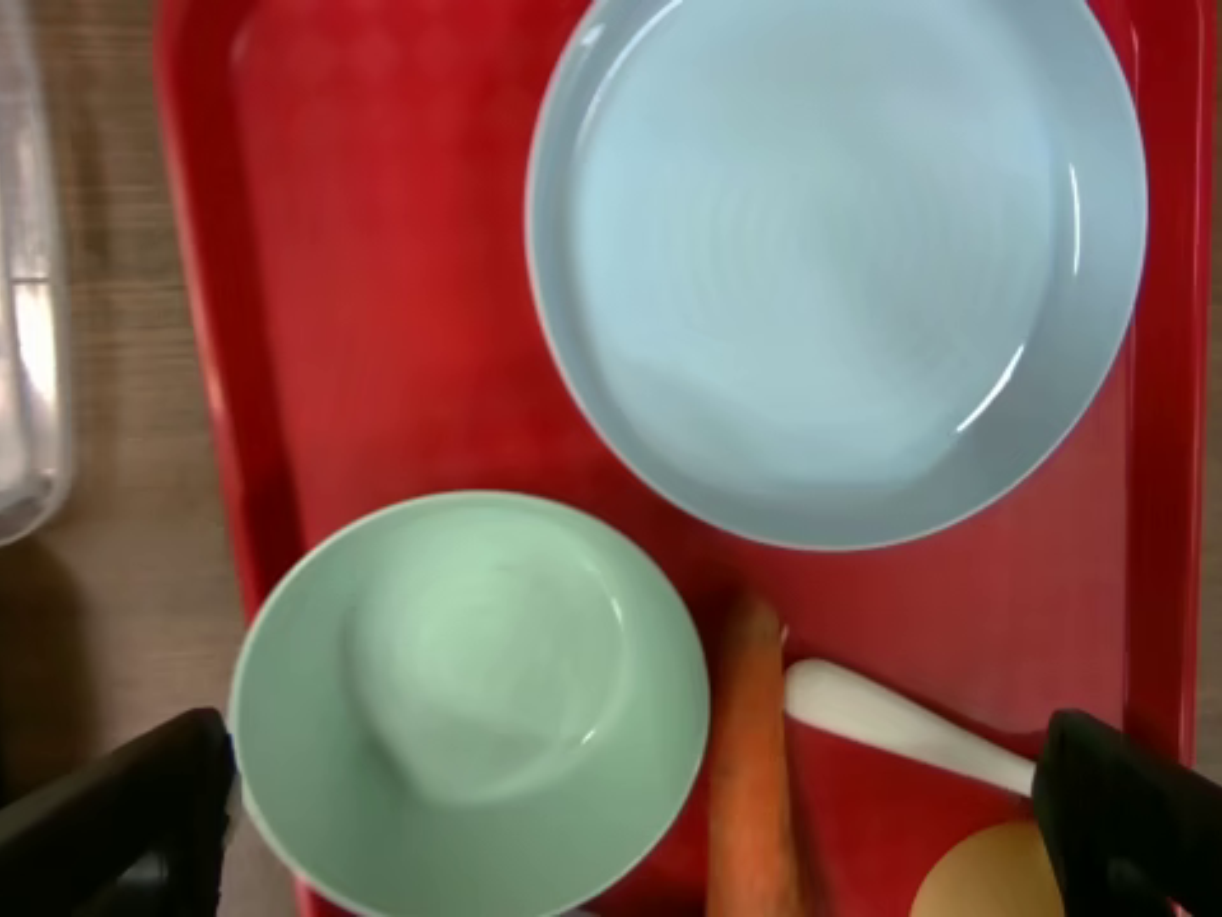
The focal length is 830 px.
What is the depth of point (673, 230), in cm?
24.2
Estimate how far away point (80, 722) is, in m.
0.24
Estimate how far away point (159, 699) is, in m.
0.24
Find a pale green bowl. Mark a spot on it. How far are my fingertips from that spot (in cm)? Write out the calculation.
Where the fingertips would meet: at (635, 753), depth ≈ 9.5 cm
Pale green bowl: at (469, 709), depth ≈ 25.5 cm
Ahead = object depth - fingertip depth = 25.5 - 9.5 = 16.0 cm
Right of the fingertips ≈ -5.3 cm
Down from the fingertips ≈ 4.3 cm
Distance = √(ahead² + right² + down²) = √(16.0² + (-5.3)² + 4.3²) = 17.4 cm
